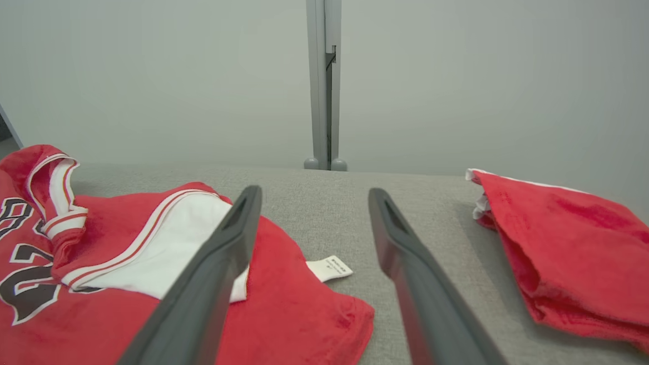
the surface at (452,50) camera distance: 52.2 cm.
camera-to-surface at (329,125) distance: 65.1 cm.
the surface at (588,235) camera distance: 19.5 cm.
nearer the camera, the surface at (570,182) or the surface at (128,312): The surface at (128,312).
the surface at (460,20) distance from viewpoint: 49.6 cm.
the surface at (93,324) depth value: 16.0 cm.
